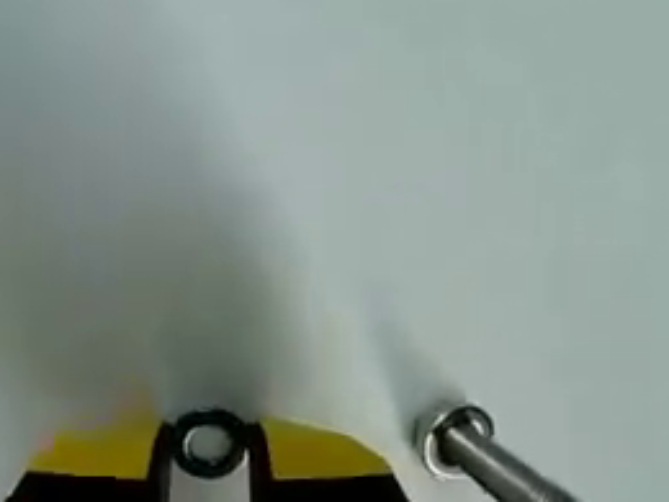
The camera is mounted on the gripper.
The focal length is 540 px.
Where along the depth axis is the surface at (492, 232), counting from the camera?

About 14.4 cm from the camera.

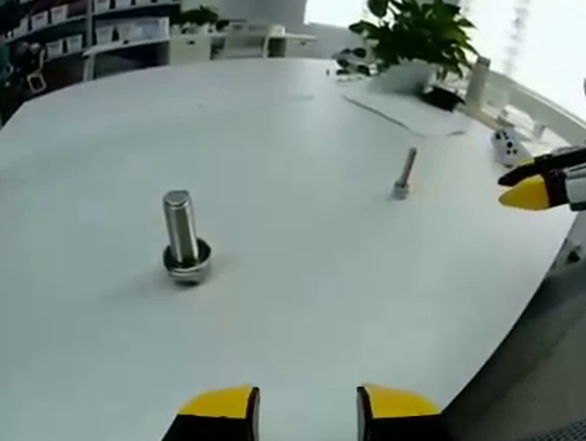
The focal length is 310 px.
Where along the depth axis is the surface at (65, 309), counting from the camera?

About 18.4 cm from the camera.

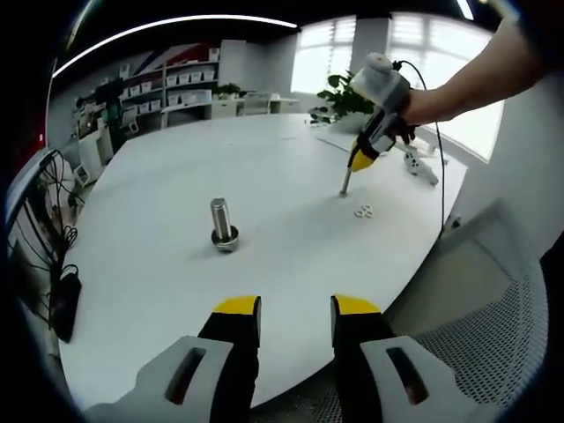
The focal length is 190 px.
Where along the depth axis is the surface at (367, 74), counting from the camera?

About 18.4 cm from the camera.

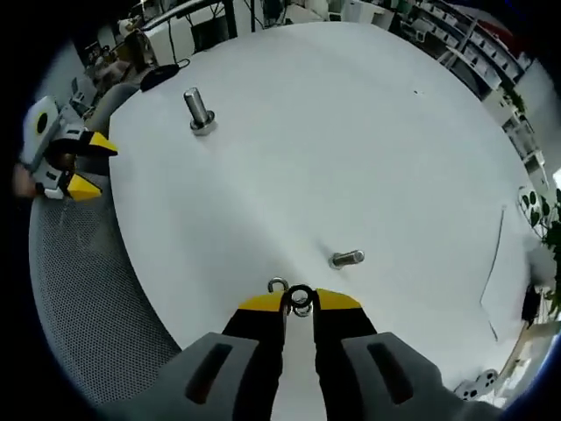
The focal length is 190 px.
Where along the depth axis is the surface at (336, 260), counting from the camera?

About 16.1 cm from the camera.

